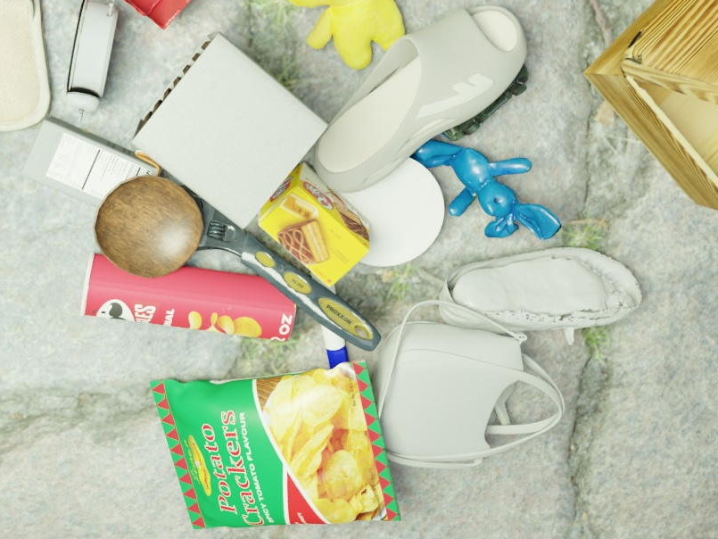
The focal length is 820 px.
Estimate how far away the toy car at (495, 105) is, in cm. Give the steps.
Edges: (449, 140), (528, 73)
Real span ≈ 11.5 cm
Span in pixels = √((528 − 449)² + (140 − 73)²) = 104 px
Depth = focal length × real span / span in pixels = 820 × 11.5 / 104 = 90.7 cm
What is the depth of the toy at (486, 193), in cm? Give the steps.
Edges: (411, 155), (560, 227)
Real span ≈ 18.4 cm
Span in pixels = √((560 − 411)² + (227 − 155)²) = 165 px
Depth = focal length × real span / span in pixels = 820 × 18.4 / 165 = 91.4 cm
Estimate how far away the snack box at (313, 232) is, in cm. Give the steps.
Edges: (277, 189), (355, 266)
Real span ≈ 11.6 cm
Span in pixels = √((355 − 277)² + (266 − 189)²) = 110 px
Depth = focal length × real span / span in pixels = 820 × 11.6 / 110 = 86.5 cm
